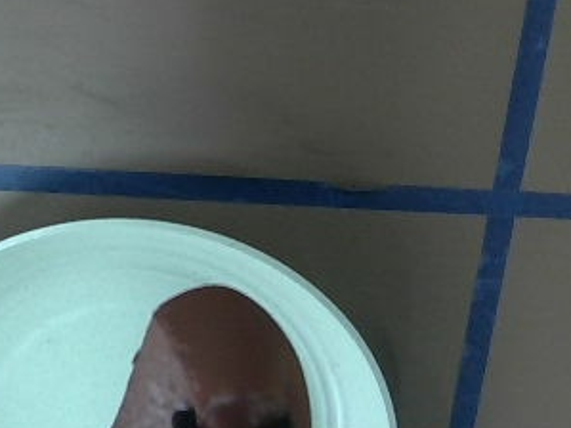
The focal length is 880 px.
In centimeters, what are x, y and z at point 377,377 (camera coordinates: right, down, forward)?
(3.1, 5.6, 31.6)

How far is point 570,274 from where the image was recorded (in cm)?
34.2

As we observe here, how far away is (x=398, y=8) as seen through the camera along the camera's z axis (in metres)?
0.30

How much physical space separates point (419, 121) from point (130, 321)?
12.7 centimetres

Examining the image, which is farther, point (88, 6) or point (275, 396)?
point (88, 6)

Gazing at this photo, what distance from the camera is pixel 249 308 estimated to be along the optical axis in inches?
6.91

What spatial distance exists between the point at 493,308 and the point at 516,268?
1.8 centimetres

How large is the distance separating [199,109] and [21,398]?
132 mm

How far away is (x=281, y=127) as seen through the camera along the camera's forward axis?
307mm

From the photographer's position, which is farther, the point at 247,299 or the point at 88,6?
the point at 88,6

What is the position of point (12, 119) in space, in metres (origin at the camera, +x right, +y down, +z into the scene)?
(-0.094, -0.032, 0.295)

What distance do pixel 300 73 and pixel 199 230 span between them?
0.208 feet

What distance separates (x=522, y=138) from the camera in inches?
12.55

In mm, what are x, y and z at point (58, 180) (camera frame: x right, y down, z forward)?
(-80, -11, 305)

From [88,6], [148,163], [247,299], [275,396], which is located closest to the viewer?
[275,396]

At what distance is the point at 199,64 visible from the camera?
0.969 ft

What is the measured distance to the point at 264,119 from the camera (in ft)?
1.00

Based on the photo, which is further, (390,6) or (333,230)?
(333,230)

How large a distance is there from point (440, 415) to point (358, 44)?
0.15m

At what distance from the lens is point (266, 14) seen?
0.29 metres

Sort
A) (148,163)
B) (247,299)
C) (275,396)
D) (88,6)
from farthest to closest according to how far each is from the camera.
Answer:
(148,163), (88,6), (247,299), (275,396)

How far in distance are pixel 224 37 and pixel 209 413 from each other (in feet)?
0.55

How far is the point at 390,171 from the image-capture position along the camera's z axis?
31.8cm
